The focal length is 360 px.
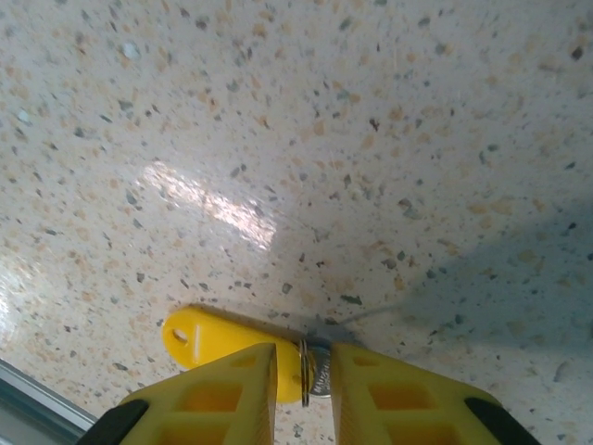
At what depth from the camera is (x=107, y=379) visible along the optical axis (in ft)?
0.419

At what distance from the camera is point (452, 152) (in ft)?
0.264

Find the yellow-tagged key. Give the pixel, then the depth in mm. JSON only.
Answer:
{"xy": [208, 338], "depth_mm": 107}

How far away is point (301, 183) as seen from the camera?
3.57 inches

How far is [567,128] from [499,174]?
0.015 meters

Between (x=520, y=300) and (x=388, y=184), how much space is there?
0.139 feet

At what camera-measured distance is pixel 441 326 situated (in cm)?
9.3

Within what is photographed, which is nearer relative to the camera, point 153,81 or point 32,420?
point 153,81

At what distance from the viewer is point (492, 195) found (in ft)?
0.266

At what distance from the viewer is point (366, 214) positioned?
8.9 cm

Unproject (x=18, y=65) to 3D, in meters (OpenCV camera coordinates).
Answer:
(-0.078, -0.045, 0.100)

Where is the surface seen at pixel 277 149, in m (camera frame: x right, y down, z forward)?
(-0.005, -0.019, 0.090)

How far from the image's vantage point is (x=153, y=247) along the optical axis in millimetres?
107

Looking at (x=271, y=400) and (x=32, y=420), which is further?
(x=32, y=420)

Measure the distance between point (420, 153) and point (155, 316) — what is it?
9.1 cm

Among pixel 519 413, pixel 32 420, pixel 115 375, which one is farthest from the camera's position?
pixel 32 420

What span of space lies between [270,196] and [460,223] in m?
0.047

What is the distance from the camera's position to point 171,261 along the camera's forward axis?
10.6 centimetres
